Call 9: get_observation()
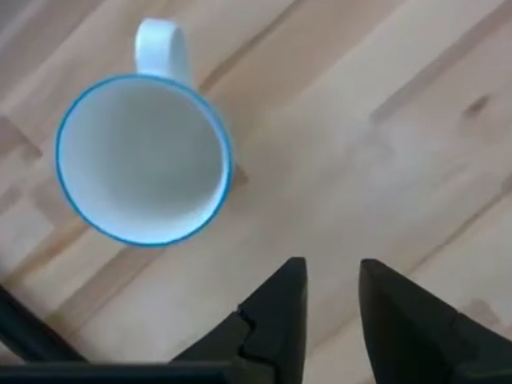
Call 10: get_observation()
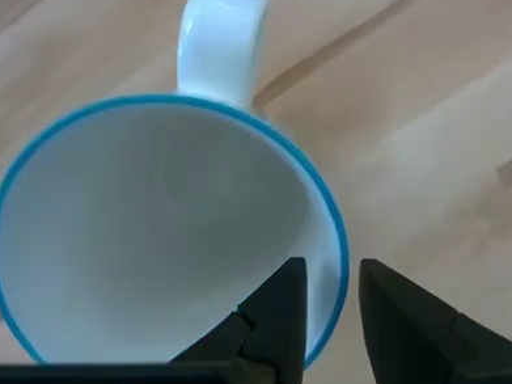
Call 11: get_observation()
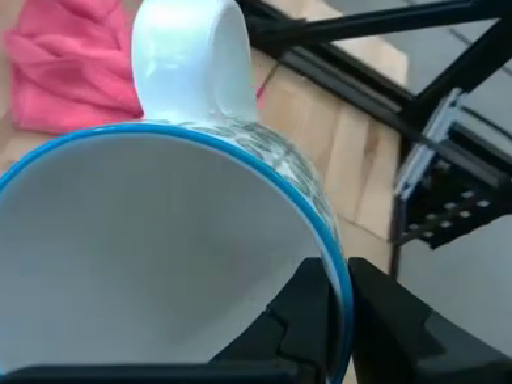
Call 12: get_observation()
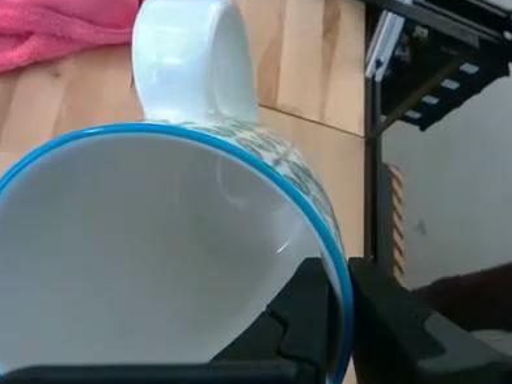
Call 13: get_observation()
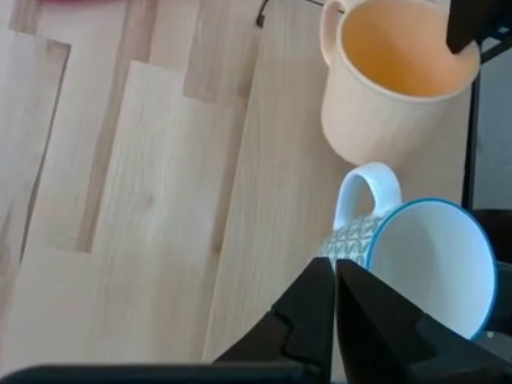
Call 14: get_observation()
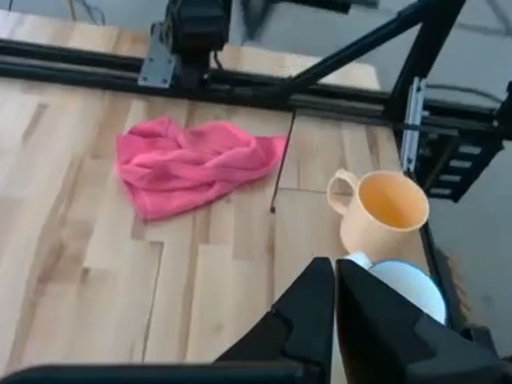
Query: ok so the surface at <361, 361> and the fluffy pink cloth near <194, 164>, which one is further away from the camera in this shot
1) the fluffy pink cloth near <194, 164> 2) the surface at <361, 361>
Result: 1
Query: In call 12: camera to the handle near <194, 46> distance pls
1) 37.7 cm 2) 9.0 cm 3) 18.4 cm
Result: 2
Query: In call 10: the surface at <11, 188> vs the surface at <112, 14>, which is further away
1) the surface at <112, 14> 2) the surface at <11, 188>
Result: 1
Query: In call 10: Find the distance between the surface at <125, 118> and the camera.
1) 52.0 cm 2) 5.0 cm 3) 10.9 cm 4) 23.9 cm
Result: 3
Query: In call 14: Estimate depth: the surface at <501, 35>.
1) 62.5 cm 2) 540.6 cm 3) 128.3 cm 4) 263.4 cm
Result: 4
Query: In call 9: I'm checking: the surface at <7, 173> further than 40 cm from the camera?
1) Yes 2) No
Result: 2
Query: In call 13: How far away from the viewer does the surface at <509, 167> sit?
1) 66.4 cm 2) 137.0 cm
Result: 2
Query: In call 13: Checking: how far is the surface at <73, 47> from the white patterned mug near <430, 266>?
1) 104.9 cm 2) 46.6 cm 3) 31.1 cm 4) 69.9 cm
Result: 3
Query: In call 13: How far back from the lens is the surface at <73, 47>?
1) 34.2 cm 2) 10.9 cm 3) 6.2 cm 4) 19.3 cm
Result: 1
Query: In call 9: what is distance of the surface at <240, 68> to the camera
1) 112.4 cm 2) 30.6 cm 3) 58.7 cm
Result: 2
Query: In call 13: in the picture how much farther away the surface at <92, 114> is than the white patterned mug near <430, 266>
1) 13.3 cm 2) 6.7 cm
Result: 2
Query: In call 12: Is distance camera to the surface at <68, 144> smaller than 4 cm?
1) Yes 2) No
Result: 2
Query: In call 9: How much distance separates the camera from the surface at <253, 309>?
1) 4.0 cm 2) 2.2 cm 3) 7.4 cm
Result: 3
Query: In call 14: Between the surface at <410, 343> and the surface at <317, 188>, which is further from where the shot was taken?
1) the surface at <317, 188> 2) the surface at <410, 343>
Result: 1
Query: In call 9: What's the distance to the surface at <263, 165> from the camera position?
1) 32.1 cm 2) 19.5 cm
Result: 1
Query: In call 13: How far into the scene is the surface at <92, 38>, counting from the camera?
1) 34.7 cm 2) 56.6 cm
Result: 1
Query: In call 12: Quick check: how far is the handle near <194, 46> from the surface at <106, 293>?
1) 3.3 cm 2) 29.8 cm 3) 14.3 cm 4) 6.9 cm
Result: 4
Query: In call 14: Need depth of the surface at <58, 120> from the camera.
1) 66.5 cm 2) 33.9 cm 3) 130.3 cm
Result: 1
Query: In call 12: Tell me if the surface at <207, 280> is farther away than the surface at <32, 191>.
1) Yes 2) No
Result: 1
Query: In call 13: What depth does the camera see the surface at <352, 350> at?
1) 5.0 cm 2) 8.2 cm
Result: 2
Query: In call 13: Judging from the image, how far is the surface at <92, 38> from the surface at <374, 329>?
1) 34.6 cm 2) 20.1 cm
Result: 1
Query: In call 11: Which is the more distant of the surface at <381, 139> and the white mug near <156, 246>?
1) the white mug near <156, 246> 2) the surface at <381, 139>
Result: 2
